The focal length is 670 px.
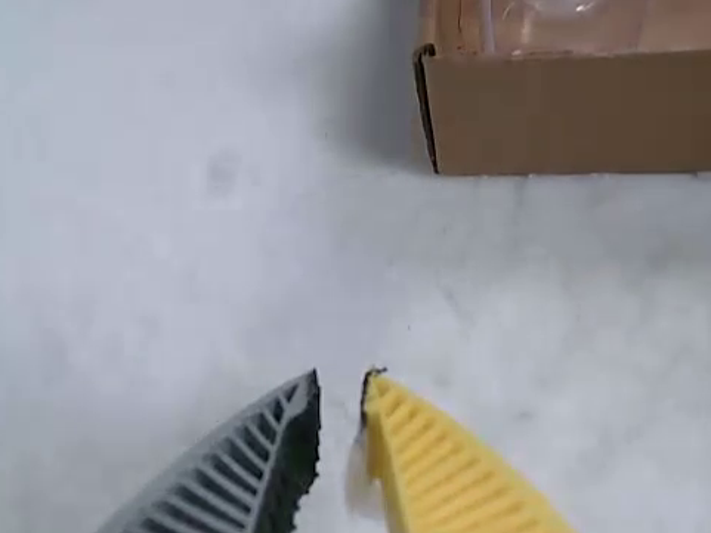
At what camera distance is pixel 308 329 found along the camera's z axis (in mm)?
189

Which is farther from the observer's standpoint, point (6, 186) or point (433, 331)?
point (6, 186)

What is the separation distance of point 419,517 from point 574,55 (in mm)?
113

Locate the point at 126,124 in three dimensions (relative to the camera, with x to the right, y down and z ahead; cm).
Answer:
(-8.4, -5.2, 24.8)

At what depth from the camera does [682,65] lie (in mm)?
156

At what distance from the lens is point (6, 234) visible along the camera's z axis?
230 millimetres

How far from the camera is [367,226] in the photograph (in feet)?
0.67

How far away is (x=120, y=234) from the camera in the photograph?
0.725ft

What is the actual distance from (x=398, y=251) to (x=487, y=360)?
0.142 ft

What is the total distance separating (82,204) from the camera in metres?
0.23

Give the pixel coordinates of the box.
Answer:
(627, 111)

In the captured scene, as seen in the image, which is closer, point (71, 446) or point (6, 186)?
point (71, 446)

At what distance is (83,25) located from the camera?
285mm

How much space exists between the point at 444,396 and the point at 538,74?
0.274 ft

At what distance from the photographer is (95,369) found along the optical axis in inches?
7.69

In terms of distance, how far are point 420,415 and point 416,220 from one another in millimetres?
88

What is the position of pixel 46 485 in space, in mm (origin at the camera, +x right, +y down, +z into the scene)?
(-83, 59, 179)
